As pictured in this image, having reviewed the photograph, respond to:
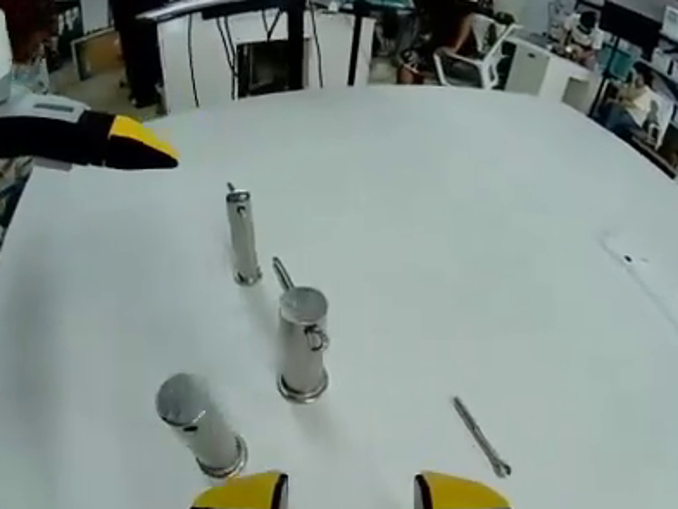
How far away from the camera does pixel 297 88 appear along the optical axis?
2.572ft

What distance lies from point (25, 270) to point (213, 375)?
0.21m

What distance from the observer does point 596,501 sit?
12.8 cm

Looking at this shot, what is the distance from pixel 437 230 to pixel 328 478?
0.671ft

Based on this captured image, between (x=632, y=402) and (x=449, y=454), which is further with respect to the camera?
(x=632, y=402)

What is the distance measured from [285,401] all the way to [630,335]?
268mm

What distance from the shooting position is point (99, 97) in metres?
2.82

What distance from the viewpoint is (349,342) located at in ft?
0.66

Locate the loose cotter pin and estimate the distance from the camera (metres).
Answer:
(480, 437), 0.159 metres

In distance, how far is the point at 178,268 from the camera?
0.769 ft

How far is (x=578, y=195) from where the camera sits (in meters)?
0.38

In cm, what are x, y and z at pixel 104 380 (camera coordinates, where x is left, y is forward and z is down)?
(13.3, 16.7, 6.6)

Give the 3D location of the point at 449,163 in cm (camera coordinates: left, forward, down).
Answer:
(-12.0, 38.1, -10.3)

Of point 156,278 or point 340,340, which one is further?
point 156,278

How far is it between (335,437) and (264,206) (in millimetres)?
194

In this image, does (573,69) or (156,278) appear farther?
(573,69)

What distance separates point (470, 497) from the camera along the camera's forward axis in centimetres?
7.6

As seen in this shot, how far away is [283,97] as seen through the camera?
19.84 inches
